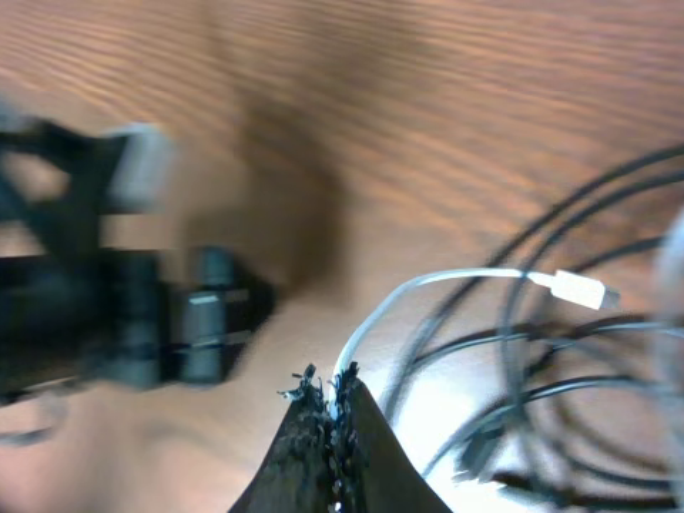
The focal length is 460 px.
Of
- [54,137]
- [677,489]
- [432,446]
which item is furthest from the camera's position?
[432,446]

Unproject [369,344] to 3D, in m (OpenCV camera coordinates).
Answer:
(0.016, 0.051, 0.271)

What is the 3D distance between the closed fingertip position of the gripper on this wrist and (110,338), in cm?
15.2

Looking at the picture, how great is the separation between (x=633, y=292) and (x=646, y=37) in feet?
0.402

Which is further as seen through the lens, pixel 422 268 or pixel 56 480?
pixel 56 480

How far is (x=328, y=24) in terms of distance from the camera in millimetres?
310

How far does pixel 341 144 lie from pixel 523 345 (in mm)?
159

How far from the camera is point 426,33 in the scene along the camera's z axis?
0.277 meters

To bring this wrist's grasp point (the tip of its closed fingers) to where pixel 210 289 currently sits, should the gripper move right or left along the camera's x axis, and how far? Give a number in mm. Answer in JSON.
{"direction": "left", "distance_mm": 59}

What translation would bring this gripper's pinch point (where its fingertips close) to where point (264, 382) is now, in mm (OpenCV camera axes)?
(-46, 48, 206)

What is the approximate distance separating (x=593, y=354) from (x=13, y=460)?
48.7cm

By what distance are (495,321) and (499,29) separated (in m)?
0.160

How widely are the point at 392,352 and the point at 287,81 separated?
19.7 cm

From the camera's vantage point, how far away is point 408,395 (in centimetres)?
25.7

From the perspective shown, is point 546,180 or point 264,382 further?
point 264,382

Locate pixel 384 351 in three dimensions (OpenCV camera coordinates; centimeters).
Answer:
(2.4, 5.4, 26.6)

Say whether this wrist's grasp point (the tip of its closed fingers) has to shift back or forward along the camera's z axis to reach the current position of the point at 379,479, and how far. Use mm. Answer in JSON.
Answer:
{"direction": "back", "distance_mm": 36}

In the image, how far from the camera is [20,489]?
0.404 meters

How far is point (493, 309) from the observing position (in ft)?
0.796

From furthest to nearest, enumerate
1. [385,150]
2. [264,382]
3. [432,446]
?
[264,382], [385,150], [432,446]

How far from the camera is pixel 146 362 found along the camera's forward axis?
0.211 meters

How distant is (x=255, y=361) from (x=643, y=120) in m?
0.254

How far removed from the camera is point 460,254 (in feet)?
0.832

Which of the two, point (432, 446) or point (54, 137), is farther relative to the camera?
point (432, 446)

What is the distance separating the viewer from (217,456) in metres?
0.310

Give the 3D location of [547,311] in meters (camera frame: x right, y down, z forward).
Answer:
(0.101, 0.027, 0.231)

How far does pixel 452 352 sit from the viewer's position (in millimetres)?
249
